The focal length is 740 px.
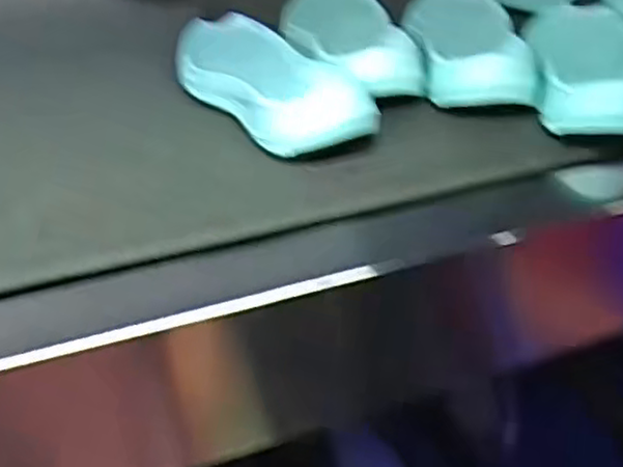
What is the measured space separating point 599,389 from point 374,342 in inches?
9.64

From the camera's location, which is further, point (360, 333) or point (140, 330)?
point (360, 333)

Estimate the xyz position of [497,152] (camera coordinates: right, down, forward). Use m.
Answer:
(0.113, -0.049, 0.446)

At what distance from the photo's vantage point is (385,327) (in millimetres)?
819

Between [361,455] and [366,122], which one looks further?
[361,455]

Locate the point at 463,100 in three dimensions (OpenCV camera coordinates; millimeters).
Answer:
(102, -89, 492)

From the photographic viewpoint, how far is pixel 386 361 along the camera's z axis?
2.662 ft

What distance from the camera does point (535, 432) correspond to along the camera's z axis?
79.9 cm

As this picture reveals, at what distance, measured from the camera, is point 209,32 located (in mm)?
544

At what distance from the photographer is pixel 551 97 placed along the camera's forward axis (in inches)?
18.12

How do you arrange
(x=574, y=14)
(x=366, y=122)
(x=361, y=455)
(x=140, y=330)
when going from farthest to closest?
(x=361, y=455)
(x=574, y=14)
(x=366, y=122)
(x=140, y=330)

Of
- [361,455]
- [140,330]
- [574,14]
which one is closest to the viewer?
[140,330]

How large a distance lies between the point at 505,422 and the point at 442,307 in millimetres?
139

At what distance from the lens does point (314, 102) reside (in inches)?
16.47

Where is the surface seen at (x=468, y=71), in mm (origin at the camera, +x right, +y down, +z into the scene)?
(105, -108, 489)

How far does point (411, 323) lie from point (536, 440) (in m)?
0.180

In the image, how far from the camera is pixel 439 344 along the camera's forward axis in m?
0.826

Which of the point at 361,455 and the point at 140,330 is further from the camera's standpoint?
the point at 361,455

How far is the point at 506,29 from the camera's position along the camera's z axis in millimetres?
570

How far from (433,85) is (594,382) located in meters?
0.456

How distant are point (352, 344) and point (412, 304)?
0.082 meters

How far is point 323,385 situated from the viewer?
0.788 m
